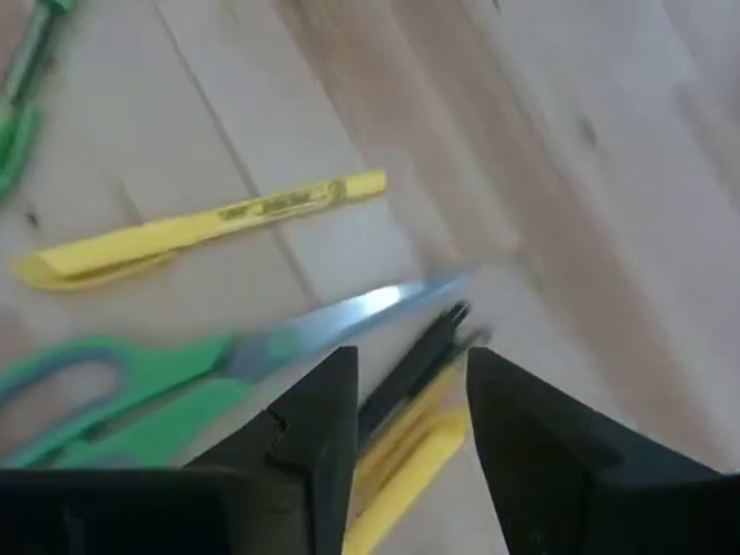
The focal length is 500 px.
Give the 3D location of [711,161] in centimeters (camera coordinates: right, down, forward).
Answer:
(16.6, -5.6, 24.3)

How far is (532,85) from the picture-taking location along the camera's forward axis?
229 mm

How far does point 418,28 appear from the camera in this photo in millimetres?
222

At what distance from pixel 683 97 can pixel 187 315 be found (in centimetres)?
25.1

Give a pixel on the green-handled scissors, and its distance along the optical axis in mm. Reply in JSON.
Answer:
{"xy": [105, 392], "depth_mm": 175}

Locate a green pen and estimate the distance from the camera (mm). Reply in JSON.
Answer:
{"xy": [3, 130], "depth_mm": 176}

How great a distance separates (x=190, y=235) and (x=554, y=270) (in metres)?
0.15

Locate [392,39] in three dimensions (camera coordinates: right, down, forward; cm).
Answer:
(1.0, -10.4, 21.8)

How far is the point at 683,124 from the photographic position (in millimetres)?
243

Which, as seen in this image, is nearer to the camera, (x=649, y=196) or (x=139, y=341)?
(x=139, y=341)

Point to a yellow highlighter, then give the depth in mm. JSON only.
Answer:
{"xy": [198, 224], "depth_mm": 184}

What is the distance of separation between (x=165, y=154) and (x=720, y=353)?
0.839ft

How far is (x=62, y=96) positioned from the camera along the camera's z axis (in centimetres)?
18.8

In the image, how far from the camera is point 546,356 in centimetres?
21.2

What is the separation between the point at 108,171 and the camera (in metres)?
0.19

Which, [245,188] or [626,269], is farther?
[626,269]

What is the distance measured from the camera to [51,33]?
0.614 feet

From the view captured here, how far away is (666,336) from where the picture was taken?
8.84 inches

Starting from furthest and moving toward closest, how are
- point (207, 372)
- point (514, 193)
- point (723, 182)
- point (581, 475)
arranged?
1. point (723, 182)
2. point (514, 193)
3. point (207, 372)
4. point (581, 475)

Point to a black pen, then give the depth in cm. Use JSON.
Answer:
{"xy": [415, 358], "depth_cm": 19.6}

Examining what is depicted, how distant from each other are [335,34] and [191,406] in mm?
160
